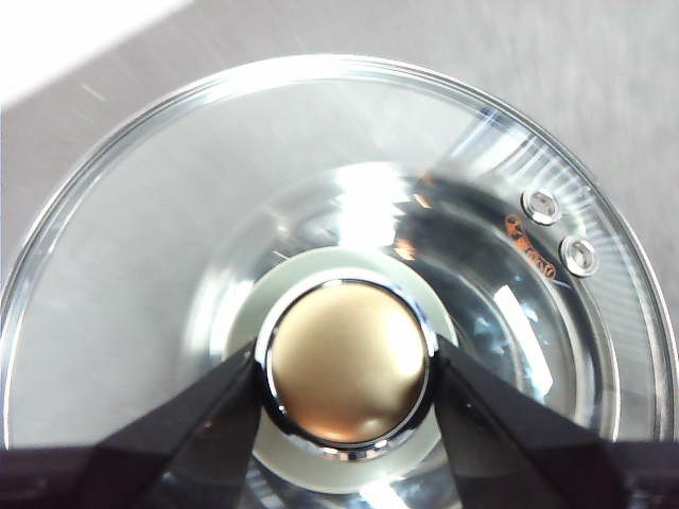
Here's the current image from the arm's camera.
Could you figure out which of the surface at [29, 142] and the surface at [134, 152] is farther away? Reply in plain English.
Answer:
Measured from the camera, the farther of the surface at [29, 142] and the surface at [134, 152] is the surface at [29, 142].
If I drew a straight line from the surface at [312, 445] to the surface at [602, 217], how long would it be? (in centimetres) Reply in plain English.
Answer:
Taking depth into account, the surface at [312, 445] and the surface at [602, 217] are 14.2 cm apart.
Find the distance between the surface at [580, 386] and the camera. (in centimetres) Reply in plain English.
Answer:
Along the camera's viewing axis, the surface at [580, 386] is 17.9 cm out.
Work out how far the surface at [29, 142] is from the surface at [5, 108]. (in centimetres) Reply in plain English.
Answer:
The distance of the surface at [29, 142] from the surface at [5, 108] is about 5.2 cm.
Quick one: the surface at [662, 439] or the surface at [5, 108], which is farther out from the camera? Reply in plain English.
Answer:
Between the surface at [5, 108] and the surface at [662, 439], the object deeper in the scene is the surface at [5, 108].
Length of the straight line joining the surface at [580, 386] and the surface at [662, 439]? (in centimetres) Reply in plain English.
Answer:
Taking depth into account, the surface at [580, 386] and the surface at [662, 439] are 3.2 cm apart.
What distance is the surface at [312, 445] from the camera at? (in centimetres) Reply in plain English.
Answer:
The surface at [312, 445] is at a depth of 10.6 cm.
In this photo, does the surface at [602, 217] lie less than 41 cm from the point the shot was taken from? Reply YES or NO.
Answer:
YES
